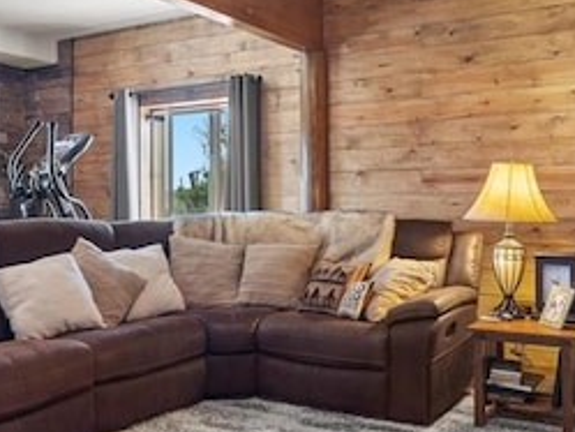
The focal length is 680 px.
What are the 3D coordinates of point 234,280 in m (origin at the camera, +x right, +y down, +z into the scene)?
(-0.30, 0.37, 3.93)

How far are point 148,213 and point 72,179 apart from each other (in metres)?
0.94

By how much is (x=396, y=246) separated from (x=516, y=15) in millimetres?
1588

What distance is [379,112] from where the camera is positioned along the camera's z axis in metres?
4.60

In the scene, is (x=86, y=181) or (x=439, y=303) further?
(x=86, y=181)

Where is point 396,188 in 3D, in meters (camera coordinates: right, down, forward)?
(0.73, -0.18, 4.53)

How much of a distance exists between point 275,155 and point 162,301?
191cm

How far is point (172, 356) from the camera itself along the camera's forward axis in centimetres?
325

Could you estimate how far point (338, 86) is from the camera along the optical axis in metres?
4.77

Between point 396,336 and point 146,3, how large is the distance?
10.9ft

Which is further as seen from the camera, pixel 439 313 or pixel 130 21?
pixel 130 21

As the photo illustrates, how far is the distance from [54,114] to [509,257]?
4.63 m

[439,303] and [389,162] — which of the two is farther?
[389,162]

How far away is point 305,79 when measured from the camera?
4759mm

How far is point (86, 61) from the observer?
612cm

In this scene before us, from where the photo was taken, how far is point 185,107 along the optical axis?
569 cm

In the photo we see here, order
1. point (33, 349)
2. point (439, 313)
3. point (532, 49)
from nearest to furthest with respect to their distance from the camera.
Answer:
point (33, 349), point (439, 313), point (532, 49)

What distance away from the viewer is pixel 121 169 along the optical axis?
5.78m

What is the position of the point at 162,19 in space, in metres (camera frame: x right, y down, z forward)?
(-1.02, -1.61, 5.63)

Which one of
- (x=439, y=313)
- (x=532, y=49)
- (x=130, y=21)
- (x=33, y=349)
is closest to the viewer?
(x=33, y=349)

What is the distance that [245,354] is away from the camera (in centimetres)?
349

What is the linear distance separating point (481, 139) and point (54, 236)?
2558 mm

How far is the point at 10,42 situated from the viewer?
5876 mm
